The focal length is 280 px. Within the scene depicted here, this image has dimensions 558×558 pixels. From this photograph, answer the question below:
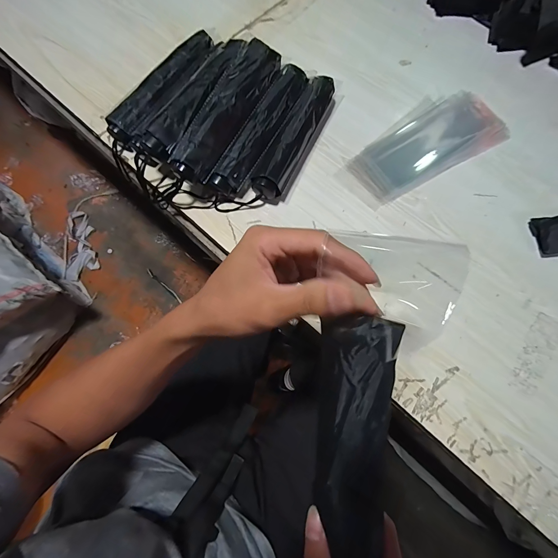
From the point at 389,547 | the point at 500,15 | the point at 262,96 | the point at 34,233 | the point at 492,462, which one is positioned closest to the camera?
the point at 389,547

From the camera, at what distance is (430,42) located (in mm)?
553

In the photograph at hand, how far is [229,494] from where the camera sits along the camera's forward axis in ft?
1.240

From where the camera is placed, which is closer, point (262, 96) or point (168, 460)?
point (168, 460)

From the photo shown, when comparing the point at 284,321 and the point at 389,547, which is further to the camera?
the point at 389,547

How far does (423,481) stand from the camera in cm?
99.6

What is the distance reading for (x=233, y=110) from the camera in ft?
1.343

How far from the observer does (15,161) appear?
1333 mm

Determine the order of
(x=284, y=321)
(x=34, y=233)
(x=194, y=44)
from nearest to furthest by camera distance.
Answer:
(x=284, y=321) < (x=194, y=44) < (x=34, y=233)

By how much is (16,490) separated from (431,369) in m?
0.447

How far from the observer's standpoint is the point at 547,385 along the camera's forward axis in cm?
38.1

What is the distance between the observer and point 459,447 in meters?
0.361

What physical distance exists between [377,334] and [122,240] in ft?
4.354

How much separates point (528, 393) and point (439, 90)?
51.5cm

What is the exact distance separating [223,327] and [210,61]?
443mm

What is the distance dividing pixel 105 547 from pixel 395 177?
0.566 meters

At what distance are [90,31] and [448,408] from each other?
89.7 centimetres

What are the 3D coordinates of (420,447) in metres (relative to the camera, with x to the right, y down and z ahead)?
(0.489, 0.586, 0.980)

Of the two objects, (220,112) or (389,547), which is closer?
(389,547)

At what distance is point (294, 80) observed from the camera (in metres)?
0.453

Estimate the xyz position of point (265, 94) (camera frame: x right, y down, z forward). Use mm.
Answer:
(-21, -285, 436)

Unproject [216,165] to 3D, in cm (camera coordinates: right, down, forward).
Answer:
(-9.3, -16.8, 42.0)

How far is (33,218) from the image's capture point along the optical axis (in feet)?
4.032
